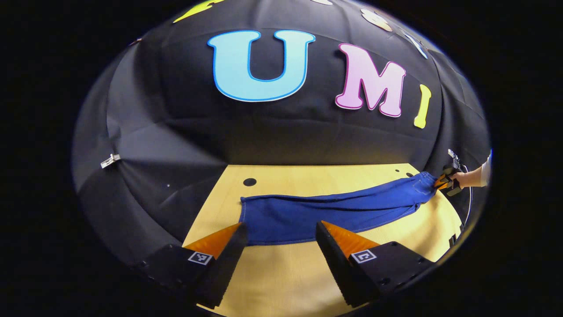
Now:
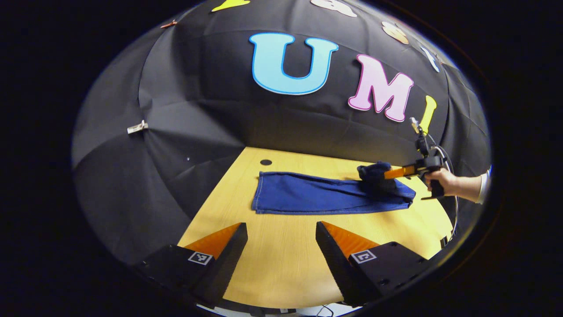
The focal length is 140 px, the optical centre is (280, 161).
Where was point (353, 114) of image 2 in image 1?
[343, 115]
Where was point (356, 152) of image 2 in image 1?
[351, 157]
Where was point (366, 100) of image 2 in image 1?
[356, 96]
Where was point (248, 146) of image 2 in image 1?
[230, 164]
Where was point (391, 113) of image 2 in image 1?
[386, 109]
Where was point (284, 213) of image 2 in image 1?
[273, 245]
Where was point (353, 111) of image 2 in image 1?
[342, 111]
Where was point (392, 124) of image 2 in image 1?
[388, 120]
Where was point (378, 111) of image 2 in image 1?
[371, 107]
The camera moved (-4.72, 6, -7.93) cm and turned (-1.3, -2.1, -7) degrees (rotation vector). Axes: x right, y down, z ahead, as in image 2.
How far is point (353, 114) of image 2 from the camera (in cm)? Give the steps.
Same point in image 1: (343, 115)
Lens distortion: too large to triangulate
Estimated depth ≈ 51.5 cm
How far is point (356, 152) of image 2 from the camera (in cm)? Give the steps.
Same point in image 1: (351, 157)
Lens distortion: too large to triangulate
Estimated depth ≈ 66.1 cm
